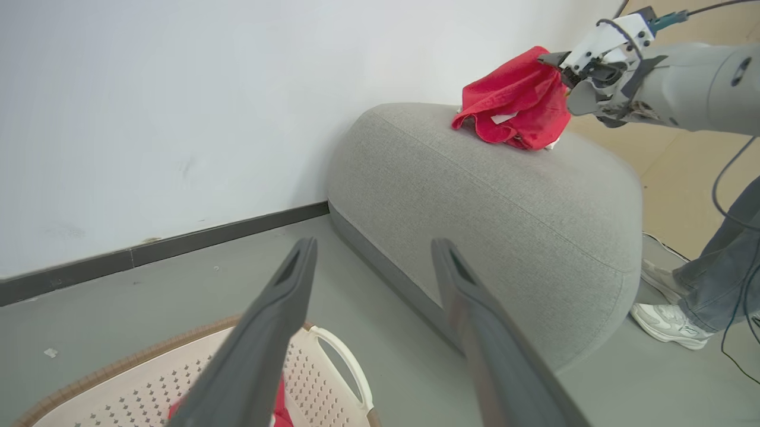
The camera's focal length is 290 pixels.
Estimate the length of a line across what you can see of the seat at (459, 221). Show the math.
Physical size ≈ 53.3 cm
Edge pixels: (328, 184), (639, 274)
Apparent size = √((639 − 328)² + (274 − 184)²) = 324 px
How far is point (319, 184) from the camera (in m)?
0.684
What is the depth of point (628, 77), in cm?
36.5
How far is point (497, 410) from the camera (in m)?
0.057
